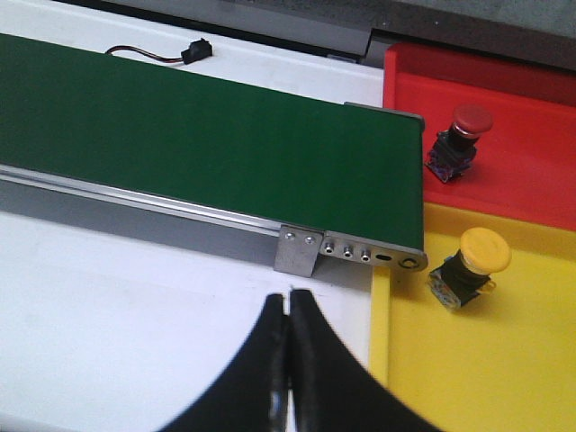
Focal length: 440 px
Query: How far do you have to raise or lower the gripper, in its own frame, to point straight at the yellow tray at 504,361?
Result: 0.172 metres down
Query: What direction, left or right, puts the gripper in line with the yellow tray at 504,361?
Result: right
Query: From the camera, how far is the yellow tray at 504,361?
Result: 0.359 metres
